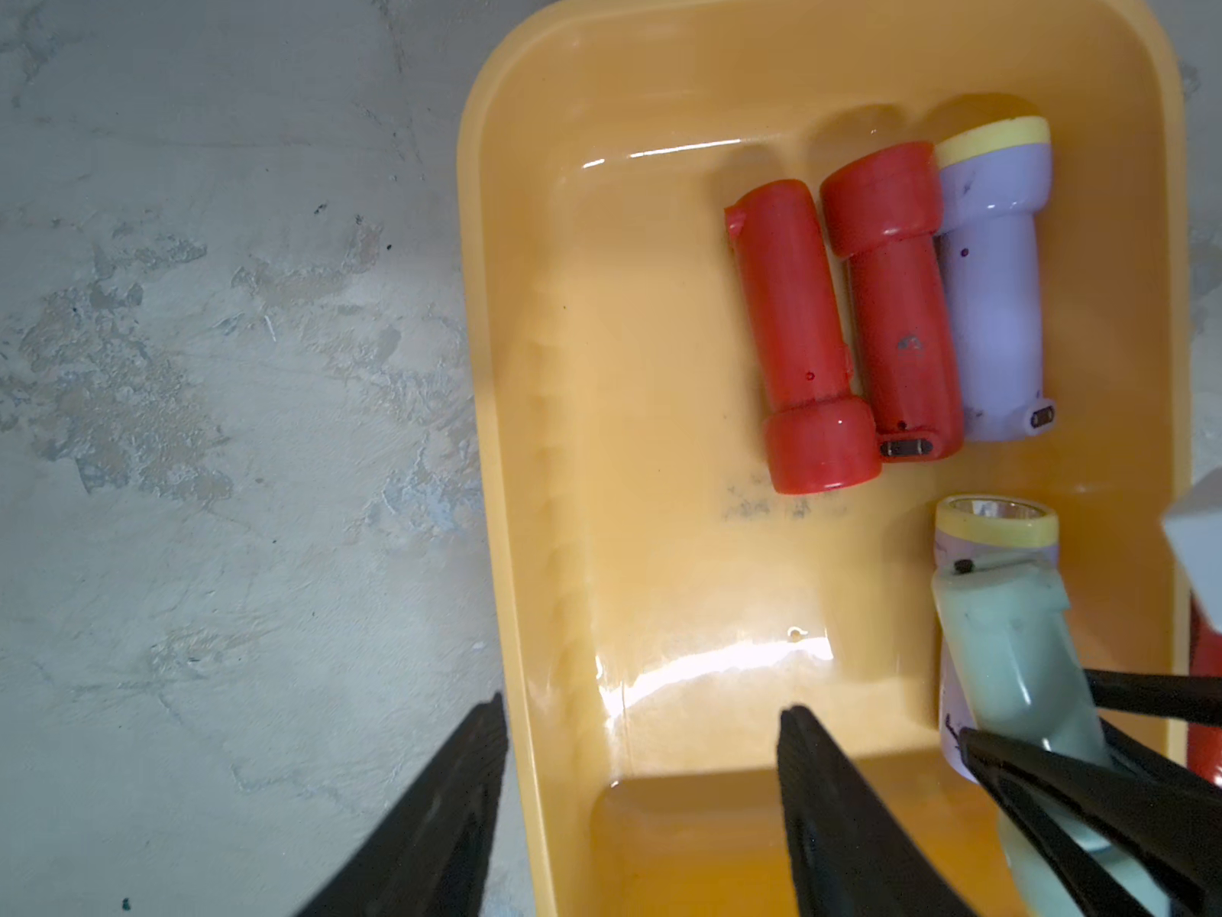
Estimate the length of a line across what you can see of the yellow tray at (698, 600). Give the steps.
True span ≈ 25.5 cm
Edges: (481, 459), (1187, 454)
Span in the image = √((1187 − 481)² + (459 − 454)²) = 706 px
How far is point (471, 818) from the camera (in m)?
0.08
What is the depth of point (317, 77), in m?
0.23
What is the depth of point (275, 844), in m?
0.26
